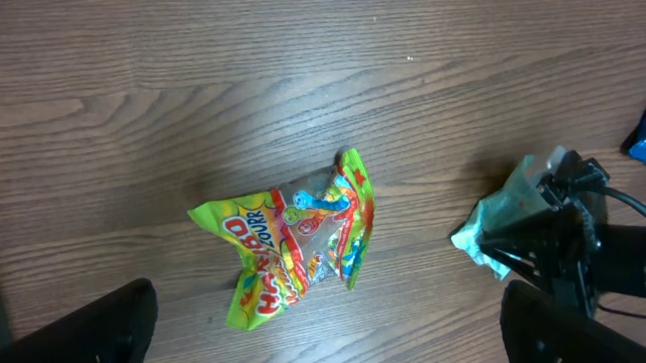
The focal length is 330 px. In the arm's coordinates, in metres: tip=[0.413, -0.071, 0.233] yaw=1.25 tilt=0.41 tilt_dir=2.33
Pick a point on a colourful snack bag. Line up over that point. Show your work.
Colourful snack bag: at (297, 227)
Going straight down, the gripper lands at: (277, 197)
Error right in the picture ≈ 0.015 m
Error up in the picture ≈ -0.024 m
Picture right, in the arm's axes = (cos(yaw), sin(yaw)) = (cos(1.25), sin(1.25)) = (0.315, 0.949)
Picture up, in the arm's axes = (-sin(yaw), cos(yaw)) = (-0.949, 0.315)
Move = error right × picture right + error up × picture up = 0.015 × (0.315, 0.949) + (-0.024) × (-0.949, 0.315) = (0.028, 0.007) m
Target = tip + move = (0.413, -0.071) + (0.028, 0.007) = (0.441, -0.064) m
Distance to move = √(0.028² + 0.007²) = 0.029 m
Lined up before moving (within 0.02 m)? 0.029 ≥ 0.02, so no
